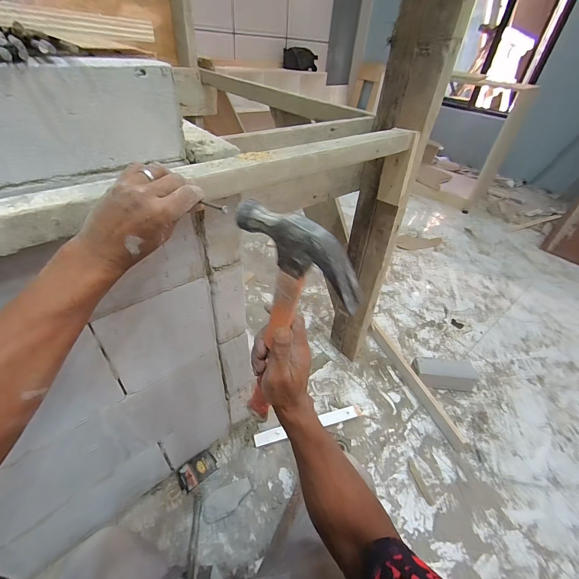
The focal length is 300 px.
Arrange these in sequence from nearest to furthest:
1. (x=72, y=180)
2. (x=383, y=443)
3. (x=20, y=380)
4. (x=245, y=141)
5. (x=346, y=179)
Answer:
1. (x=20, y=380)
2. (x=72, y=180)
3. (x=245, y=141)
4. (x=346, y=179)
5. (x=383, y=443)

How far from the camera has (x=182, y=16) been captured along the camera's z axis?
1103 millimetres

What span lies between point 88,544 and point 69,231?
580 millimetres

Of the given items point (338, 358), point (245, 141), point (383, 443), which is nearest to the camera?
point (245, 141)

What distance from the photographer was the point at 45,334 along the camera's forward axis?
25.0 centimetres

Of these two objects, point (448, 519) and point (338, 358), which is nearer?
point (448, 519)

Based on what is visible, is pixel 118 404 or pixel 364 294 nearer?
pixel 118 404

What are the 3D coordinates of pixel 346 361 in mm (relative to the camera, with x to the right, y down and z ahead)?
(216, 273, 1131)

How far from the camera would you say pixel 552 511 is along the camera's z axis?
817mm

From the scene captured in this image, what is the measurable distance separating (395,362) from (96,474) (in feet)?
3.141

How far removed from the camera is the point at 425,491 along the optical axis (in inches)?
32.59

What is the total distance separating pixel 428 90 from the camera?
58.6 centimetres

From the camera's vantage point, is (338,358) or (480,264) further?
(480,264)

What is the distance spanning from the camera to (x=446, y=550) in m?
0.730

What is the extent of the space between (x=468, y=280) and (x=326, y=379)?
1.005 meters

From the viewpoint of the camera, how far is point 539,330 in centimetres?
132.6

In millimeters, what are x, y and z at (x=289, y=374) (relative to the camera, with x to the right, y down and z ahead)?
(0, 93, 327)

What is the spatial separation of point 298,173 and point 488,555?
997 millimetres

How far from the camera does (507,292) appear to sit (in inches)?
59.53

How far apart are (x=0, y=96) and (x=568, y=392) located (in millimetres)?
1624

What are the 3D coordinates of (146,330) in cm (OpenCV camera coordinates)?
(-24.5, 6.9, 51.1)

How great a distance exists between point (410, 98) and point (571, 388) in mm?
1202

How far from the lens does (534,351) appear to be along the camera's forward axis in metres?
1.227
